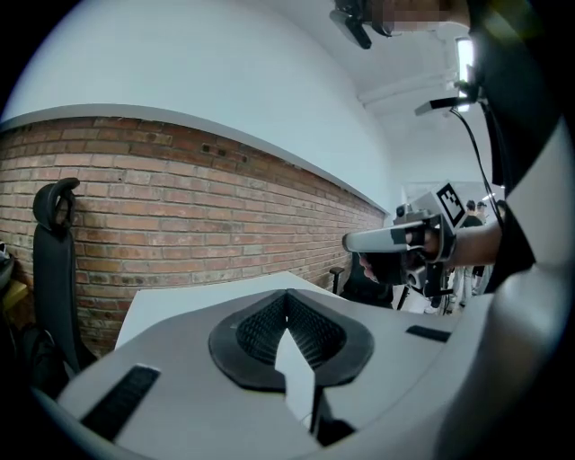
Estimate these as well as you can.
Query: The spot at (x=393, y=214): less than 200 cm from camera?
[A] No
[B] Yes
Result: A
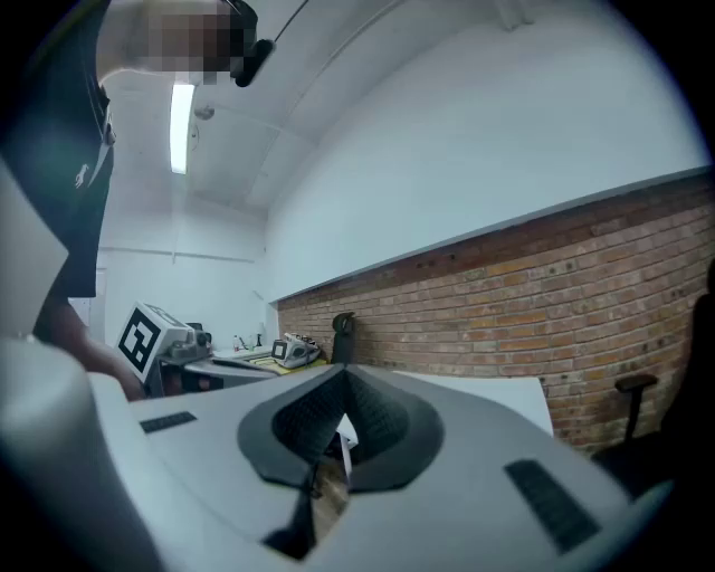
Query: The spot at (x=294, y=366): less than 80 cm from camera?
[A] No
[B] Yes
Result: A
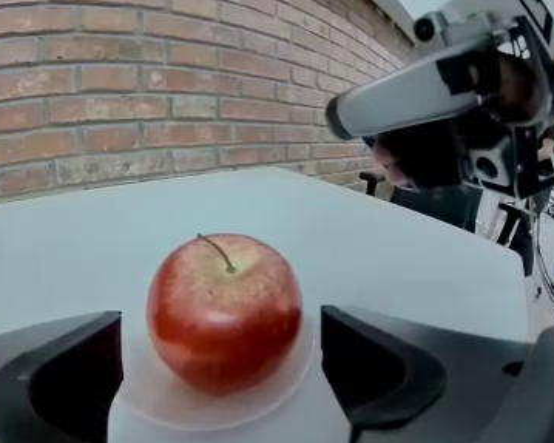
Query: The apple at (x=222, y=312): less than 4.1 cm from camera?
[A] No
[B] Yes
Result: A
